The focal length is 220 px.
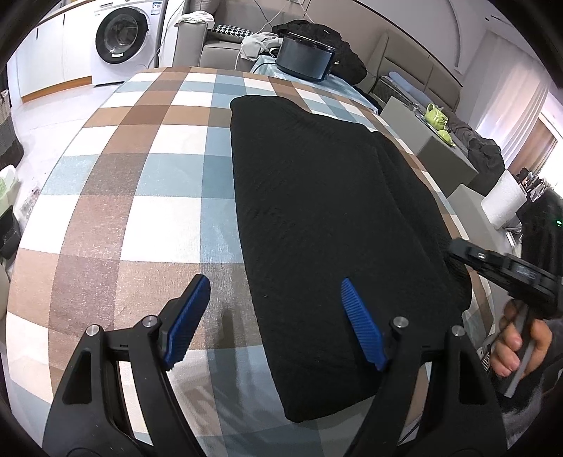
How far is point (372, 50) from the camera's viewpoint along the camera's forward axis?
6.664ft

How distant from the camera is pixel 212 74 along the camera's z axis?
460 millimetres

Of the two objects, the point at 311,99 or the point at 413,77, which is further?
the point at 413,77

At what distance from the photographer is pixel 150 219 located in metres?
0.185

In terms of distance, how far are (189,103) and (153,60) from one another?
181.6 centimetres

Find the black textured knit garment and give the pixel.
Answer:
(334, 218)

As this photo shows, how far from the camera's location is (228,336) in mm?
147

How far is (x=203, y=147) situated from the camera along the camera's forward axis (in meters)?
0.267

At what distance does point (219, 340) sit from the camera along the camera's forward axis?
0.144m

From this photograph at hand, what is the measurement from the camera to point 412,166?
1.544 ft

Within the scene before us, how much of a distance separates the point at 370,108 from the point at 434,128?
430 mm

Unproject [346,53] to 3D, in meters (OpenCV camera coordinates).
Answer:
(0.601, -1.398, 1.332)

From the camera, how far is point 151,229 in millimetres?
180

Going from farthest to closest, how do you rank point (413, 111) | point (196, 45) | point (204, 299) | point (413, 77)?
1. point (413, 77)
2. point (196, 45)
3. point (413, 111)
4. point (204, 299)

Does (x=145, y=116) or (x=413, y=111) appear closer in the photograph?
(x=145, y=116)

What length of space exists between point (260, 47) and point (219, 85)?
4.156 feet

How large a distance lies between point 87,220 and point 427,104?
320.2cm

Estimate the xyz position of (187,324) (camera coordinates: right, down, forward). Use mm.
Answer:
(-38, 45, 82)
